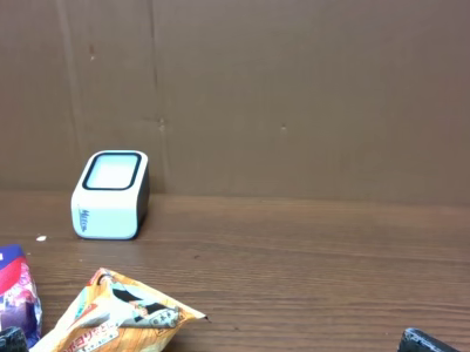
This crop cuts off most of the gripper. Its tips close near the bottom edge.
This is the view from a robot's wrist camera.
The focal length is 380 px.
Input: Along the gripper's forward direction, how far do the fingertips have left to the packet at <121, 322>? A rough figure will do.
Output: The packet at <121, 322>: 16 cm.
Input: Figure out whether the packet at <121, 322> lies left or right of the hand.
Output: I'm going with left.
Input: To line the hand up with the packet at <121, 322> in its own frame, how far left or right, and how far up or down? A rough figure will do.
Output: It's 7 cm to the left and 13 cm down.
